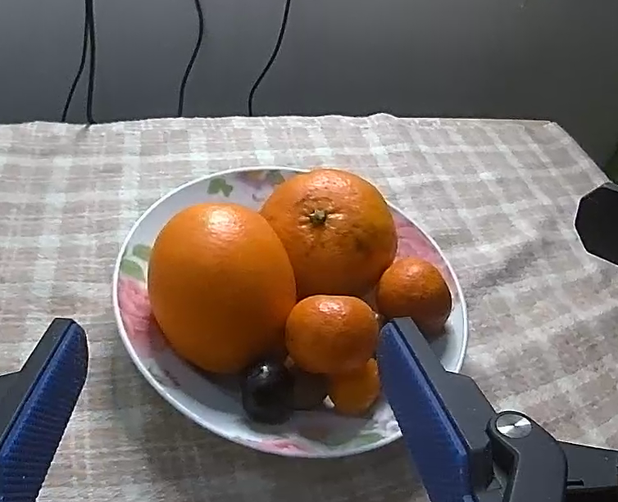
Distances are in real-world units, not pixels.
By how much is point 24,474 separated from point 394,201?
315 mm

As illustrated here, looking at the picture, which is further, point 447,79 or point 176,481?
point 447,79

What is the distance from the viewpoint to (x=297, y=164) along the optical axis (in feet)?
1.205

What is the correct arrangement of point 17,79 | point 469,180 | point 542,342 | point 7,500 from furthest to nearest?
point 17,79
point 469,180
point 542,342
point 7,500

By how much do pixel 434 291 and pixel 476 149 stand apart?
0.249 m

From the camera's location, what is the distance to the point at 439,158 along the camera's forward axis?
41.1cm

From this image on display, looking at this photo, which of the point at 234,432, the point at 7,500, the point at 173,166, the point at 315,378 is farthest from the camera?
the point at 173,166

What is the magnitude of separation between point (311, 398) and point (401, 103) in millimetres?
466

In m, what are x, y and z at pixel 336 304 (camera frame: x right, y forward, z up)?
(0.011, 0.199, -0.021)

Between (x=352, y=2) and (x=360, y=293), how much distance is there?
0.363 metres

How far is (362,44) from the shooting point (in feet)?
1.711

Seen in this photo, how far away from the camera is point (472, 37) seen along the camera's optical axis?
21.69 inches

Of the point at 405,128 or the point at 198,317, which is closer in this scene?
the point at 198,317

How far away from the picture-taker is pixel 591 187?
1.422 feet

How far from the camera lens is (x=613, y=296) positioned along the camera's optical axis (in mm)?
332

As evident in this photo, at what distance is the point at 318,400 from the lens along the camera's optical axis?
213 millimetres

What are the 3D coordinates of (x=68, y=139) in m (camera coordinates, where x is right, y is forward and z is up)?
(-0.175, 0.332, 0.080)

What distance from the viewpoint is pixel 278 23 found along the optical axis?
1.567 ft

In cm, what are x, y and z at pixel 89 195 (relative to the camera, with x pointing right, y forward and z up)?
(-14.0, 30.0, 3.4)

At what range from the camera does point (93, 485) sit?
0.598 ft

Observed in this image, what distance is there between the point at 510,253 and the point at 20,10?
1.564ft

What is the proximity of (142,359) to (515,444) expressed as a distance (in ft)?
0.523

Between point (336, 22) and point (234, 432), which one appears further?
point (336, 22)
